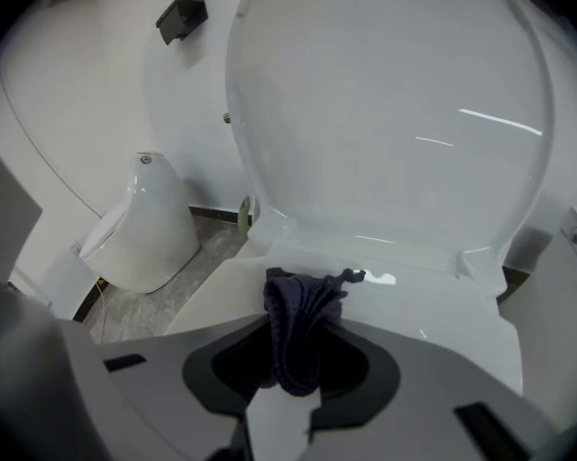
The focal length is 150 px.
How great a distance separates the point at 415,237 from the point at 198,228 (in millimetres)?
1195

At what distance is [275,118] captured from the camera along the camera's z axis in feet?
0.473

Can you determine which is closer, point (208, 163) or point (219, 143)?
point (219, 143)

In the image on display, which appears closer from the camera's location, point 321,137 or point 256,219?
point 321,137

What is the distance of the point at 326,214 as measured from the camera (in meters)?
0.181

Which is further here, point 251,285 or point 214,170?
point 214,170

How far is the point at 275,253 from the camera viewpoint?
16.2 cm

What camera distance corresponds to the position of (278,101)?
0.435 ft

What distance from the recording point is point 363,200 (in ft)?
0.508

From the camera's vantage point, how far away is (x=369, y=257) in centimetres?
14.6

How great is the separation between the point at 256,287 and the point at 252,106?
0.193 m

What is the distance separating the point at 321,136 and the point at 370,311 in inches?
6.89

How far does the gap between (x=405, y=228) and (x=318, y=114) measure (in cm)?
14.9

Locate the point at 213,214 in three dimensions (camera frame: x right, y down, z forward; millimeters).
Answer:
(-539, -121, 1048)

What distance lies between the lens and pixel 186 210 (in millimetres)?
737

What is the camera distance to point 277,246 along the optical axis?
0.168m

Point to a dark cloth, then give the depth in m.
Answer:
(299,325), 0.084 m

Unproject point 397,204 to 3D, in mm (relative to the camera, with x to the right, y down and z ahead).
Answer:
(112, -29, 139)
